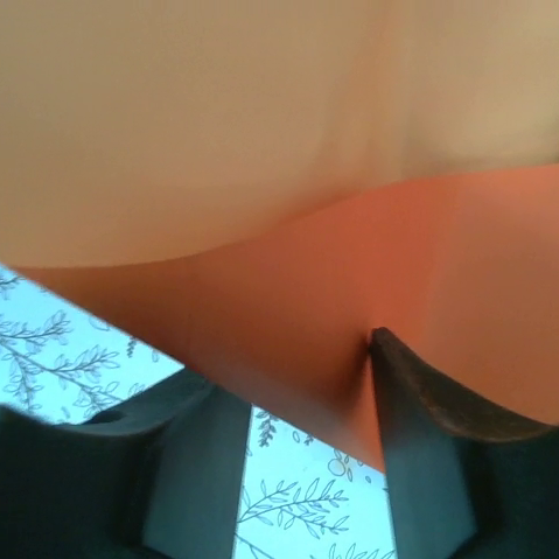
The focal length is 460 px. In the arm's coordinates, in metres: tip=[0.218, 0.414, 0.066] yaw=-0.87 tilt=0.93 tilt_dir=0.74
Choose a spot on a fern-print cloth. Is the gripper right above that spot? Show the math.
Fern-print cloth: pixel (21, 349)
Going straight down, the gripper lands at: (313, 337)
Gap right in the image ~ -0.136 m
Gap up in the image ~ -0.011 m
Image right, in the arm's axes = (cos(yaw), sin(yaw)) = (cos(-0.87), sin(-0.87)) = (0.645, -0.764)
Image up, in the arm's axes = (-sin(yaw), cos(yaw)) = (0.764, 0.645)
Move = gap right * image right + gap up * image up = -0.136 * (0.645, -0.764) + (-0.011) * (0.764, 0.645) = (-0.096, 0.097) m
New position = tip + move = (0.218, 0.414) + (-0.096, 0.097) = (0.122, 0.511) m
Distance to move = sqrt((-0.096)**2 + 0.097**2) = 0.136 m
Lined up (within 0.02 m)? 0.136 >= 0.02, so no
